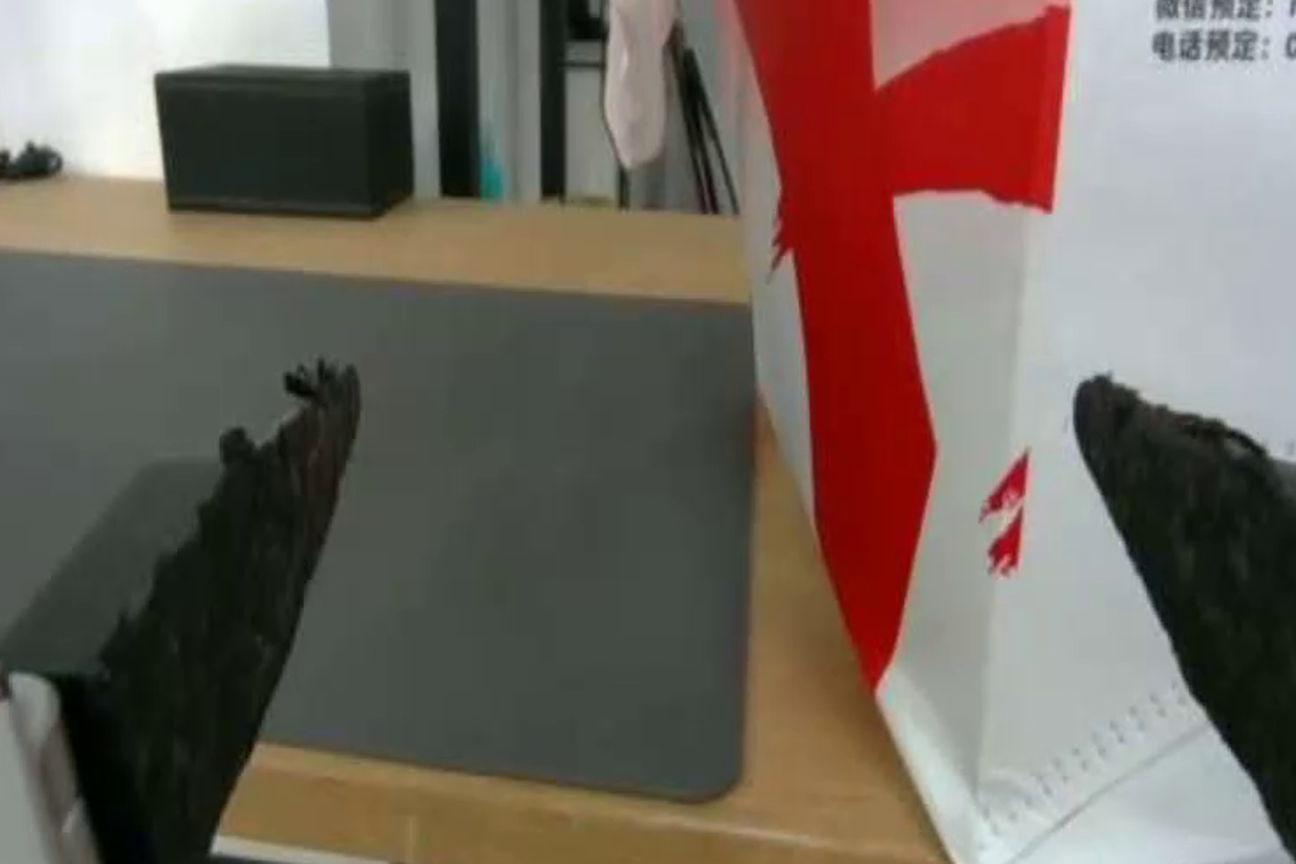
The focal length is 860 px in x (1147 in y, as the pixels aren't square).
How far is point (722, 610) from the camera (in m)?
0.34
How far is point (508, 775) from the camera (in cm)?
26.9
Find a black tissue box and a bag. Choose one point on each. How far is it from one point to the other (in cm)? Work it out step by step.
Black tissue box: pixel (257, 139), depth ~ 79.0 cm
Bag: pixel (1107, 57), depth ~ 18.5 cm
Difference in the image plane ~ 47.4 cm
Depth difference = 79.0 - 18.5 = 60.5 cm
Total distance = sqrt(difference in the image plane**2 + depth difference**2) = sqrt(47.4**2 + 60.5**2) = 76.9 cm
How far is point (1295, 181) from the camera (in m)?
0.19
